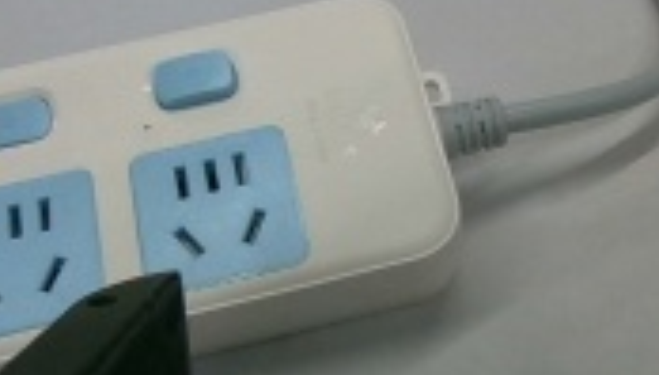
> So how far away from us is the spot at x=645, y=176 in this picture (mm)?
209 millimeters
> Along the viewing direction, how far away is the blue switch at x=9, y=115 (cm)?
20.3 centimeters
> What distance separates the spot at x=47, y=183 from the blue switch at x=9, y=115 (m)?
0.022 meters
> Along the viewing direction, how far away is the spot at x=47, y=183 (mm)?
192 millimeters
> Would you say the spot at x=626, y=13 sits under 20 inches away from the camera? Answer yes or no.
Yes
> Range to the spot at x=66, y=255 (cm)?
18.3 centimeters
